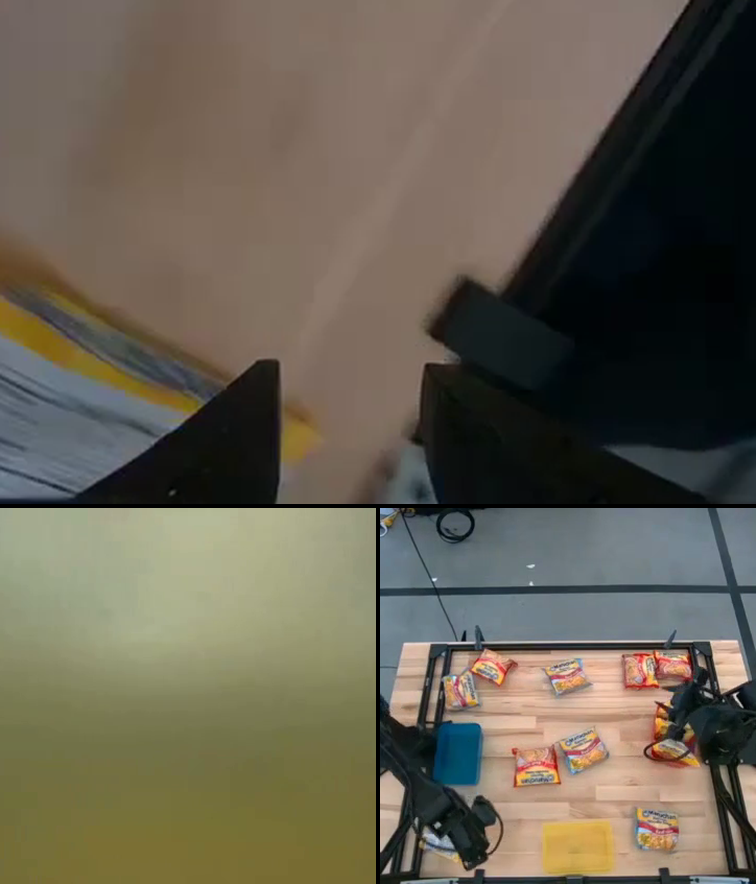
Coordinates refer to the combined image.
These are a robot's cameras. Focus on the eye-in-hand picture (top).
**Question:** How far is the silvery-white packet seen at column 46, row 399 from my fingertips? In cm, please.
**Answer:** About 13.3 cm.

